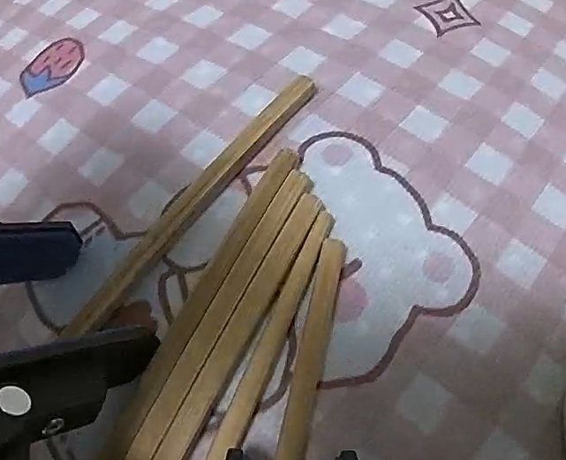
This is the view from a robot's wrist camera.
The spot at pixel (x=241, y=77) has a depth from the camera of 0.180 meters.
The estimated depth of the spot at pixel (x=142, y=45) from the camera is 0.194 meters.
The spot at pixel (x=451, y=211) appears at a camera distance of 0.149 meters.
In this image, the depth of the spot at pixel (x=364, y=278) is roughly 0.141 meters.
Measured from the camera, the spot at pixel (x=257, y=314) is 0.136 meters away.
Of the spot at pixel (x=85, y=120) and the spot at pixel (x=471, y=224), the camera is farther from the spot at pixel (x=85, y=120).
